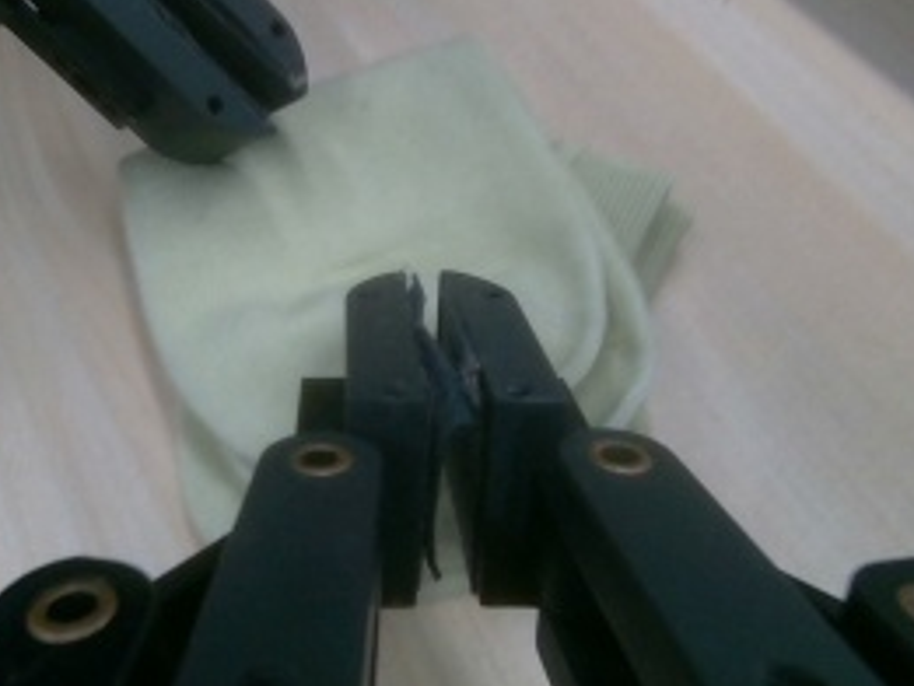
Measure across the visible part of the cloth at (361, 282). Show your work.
True size: about 10.1 cm
Endpoints: (153, 336), (669, 203)
Size in the image = sqrt((669 - 153)^2 + (336 - 203)^2) = 533 px
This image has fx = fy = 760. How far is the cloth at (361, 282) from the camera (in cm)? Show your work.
Depth = focal length * true size / size in the image = 760 * 10.1 / 533 = 14.4 cm
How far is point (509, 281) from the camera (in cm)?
12.6
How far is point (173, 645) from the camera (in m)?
0.055
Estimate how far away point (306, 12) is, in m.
0.190
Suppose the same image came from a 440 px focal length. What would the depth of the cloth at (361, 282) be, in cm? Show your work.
Depth = focal length * true size / size in the image = 440 * 10.1 / 533 = 8.3 cm
